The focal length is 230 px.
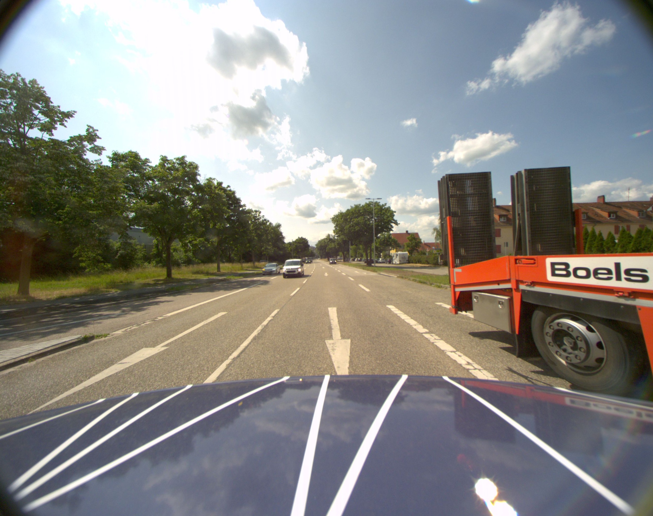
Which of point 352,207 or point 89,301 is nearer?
point 89,301

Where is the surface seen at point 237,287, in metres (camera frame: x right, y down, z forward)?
(-6.48, 1.90, 16.44)

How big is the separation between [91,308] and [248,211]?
23.9 metres

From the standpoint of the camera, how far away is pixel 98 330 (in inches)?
246

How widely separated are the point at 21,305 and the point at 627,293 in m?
17.3

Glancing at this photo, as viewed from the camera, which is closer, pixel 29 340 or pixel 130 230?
pixel 29 340

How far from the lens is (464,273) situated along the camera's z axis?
174 inches

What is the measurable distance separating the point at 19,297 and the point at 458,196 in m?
17.8

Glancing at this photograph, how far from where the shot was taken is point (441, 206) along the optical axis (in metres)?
4.77

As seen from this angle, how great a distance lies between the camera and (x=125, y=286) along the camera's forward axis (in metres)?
18.0

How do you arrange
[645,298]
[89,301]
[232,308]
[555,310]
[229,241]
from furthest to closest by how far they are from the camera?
[229,241] > [89,301] > [232,308] > [555,310] > [645,298]

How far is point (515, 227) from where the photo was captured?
476 centimetres

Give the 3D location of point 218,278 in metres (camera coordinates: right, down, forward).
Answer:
(-11.18, 1.82, 23.40)

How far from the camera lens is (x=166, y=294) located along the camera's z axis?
13.2 meters

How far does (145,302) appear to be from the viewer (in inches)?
442

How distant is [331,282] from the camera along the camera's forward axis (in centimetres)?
1672

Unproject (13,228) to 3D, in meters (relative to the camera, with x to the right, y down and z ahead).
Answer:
(-12.92, -1.31, 9.44)

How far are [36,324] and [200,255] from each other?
151 feet

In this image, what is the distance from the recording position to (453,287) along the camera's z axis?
4.35 meters

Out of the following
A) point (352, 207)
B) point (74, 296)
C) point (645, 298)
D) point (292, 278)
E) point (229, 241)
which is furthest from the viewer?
point (352, 207)

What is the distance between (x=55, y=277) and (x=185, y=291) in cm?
2281

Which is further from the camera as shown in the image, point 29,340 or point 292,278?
point 292,278

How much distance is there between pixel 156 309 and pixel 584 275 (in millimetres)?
12634
